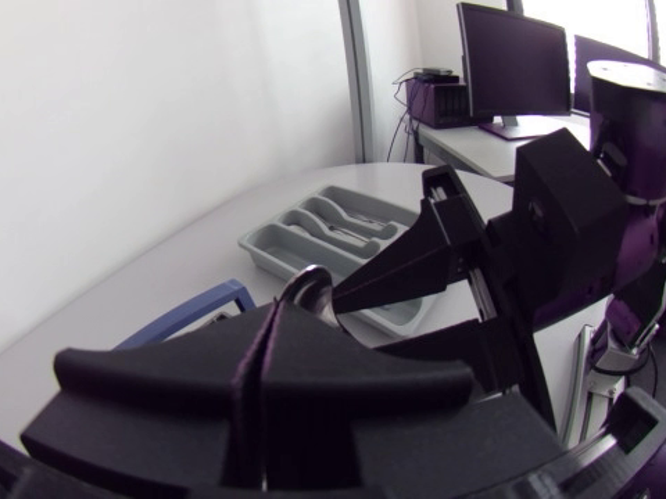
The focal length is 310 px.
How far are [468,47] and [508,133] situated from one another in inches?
16.37

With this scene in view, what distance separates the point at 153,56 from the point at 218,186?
0.407m

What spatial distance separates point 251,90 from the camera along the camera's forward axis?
81.2cm

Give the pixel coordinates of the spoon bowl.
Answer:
[308, 290]

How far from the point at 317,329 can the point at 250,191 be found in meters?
0.865

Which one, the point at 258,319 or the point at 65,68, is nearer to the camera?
the point at 258,319

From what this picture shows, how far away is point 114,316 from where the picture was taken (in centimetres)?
49.6

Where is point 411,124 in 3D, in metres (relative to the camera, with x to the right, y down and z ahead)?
(0.387, -0.585, 1.382)

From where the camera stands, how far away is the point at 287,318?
8.8 cm

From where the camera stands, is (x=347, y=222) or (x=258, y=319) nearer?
(x=258, y=319)

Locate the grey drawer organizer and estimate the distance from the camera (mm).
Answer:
[328, 232], 631 mm

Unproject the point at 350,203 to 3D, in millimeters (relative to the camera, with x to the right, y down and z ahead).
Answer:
(41, -106, 719)

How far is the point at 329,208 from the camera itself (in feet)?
2.239

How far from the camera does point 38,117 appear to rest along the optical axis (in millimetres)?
366

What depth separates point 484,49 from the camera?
904mm

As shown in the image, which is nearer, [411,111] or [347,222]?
[347,222]

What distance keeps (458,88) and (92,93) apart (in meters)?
1.315

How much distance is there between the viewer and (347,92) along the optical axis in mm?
1204

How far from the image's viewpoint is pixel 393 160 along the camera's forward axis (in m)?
1.668
